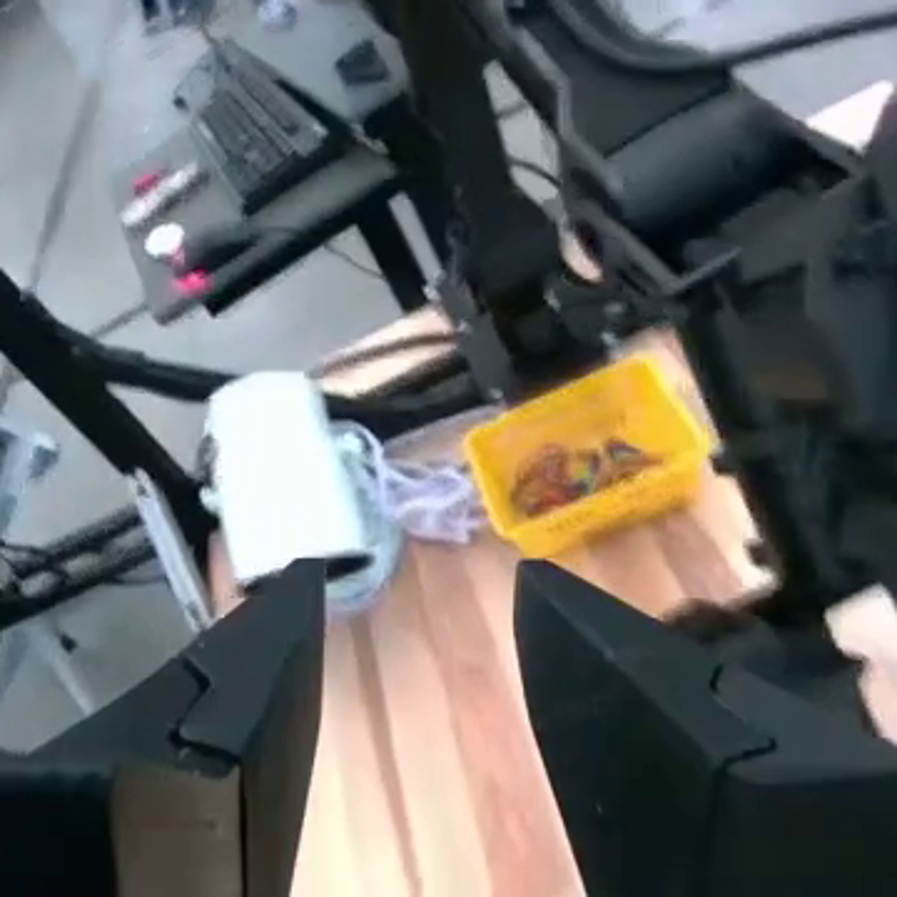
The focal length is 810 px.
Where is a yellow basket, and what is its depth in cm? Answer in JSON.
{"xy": [619, 407], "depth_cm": 63.5}
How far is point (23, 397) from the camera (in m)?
3.070
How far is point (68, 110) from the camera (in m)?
5.078
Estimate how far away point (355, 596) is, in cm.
65.2
